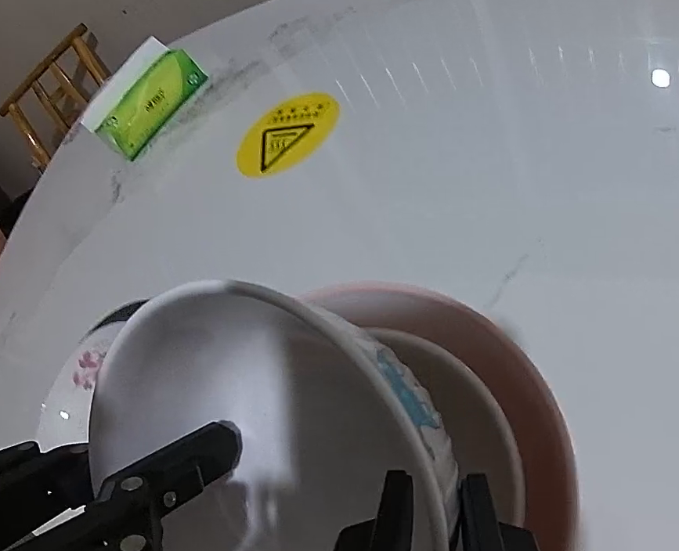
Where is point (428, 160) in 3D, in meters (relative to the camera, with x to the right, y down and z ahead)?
(0.056, -0.076, 0.306)

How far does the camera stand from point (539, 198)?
0.254 meters

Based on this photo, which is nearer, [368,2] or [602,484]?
[602,484]

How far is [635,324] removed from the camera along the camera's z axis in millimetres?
194

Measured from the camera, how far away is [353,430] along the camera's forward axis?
0.145 m

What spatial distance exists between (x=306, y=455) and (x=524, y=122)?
0.249m

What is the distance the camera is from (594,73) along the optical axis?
288mm

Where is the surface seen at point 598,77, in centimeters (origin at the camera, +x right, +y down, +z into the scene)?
(17.2, -14.9, 28.4)

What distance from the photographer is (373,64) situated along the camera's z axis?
399mm

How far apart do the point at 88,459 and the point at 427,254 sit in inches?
7.90

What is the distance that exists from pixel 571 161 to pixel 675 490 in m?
0.192

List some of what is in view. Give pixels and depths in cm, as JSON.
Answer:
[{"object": "pink bowl", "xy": [519, 380], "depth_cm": 12.9}]

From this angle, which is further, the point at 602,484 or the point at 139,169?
the point at 139,169

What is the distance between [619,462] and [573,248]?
113 millimetres

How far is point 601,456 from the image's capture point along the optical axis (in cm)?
17.3

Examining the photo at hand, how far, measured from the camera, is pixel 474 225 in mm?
263

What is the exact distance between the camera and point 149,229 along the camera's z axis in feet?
1.393

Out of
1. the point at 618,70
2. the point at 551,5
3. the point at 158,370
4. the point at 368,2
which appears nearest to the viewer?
the point at 158,370
